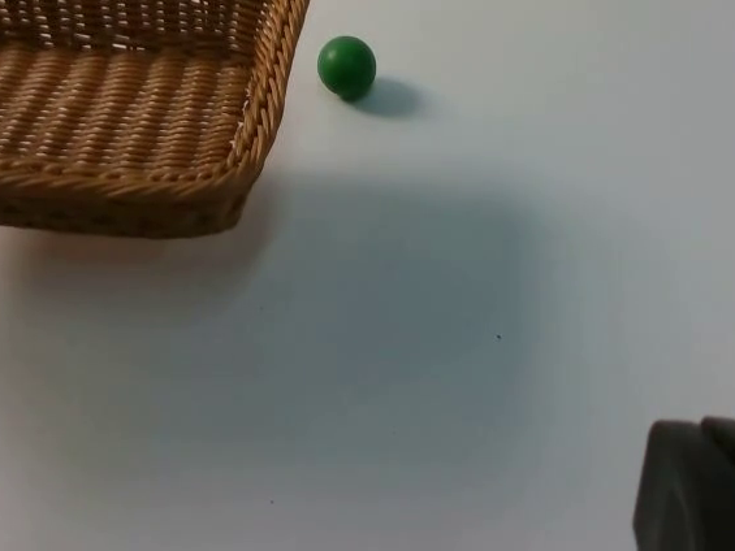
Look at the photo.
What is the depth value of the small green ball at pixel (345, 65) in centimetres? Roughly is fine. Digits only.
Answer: 57
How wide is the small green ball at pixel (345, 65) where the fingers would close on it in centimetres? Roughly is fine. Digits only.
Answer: 4
